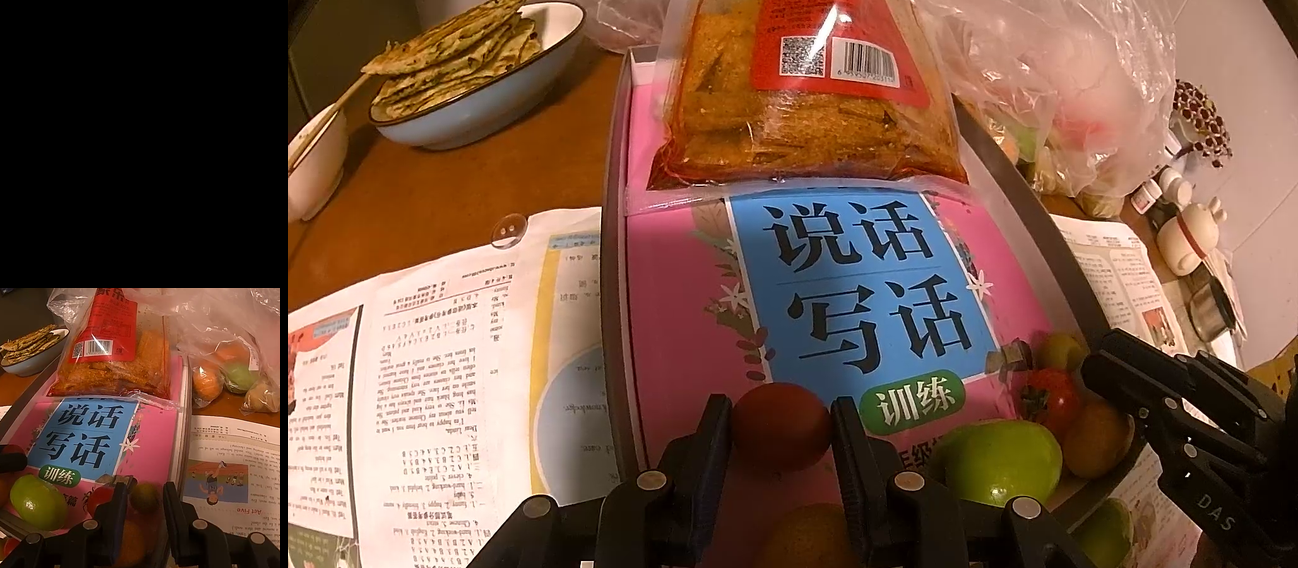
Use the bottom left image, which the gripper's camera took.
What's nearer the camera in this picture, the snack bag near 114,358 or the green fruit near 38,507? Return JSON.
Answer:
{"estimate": "green fruit"}
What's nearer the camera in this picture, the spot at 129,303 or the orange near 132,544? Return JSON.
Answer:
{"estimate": "orange near 132,544"}
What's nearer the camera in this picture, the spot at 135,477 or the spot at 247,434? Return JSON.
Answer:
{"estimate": "spot at 135,477"}
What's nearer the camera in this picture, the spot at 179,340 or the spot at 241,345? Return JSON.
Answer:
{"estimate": "spot at 241,345"}
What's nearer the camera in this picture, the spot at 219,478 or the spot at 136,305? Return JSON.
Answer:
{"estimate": "spot at 219,478"}
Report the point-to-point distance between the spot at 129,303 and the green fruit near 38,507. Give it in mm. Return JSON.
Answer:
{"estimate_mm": 266}
